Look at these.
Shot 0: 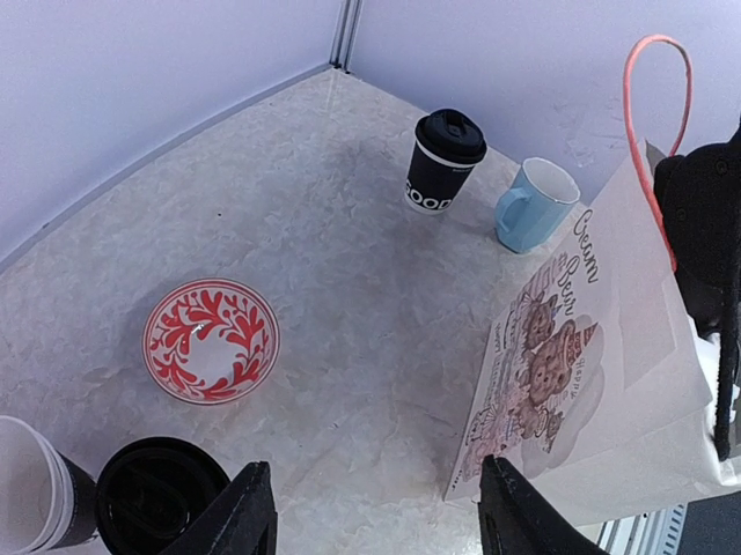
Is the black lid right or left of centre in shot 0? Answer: left
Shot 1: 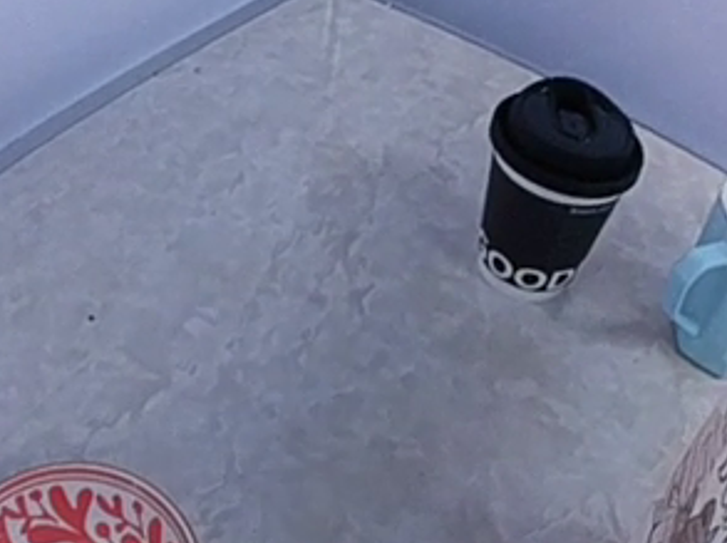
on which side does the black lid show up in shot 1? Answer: right
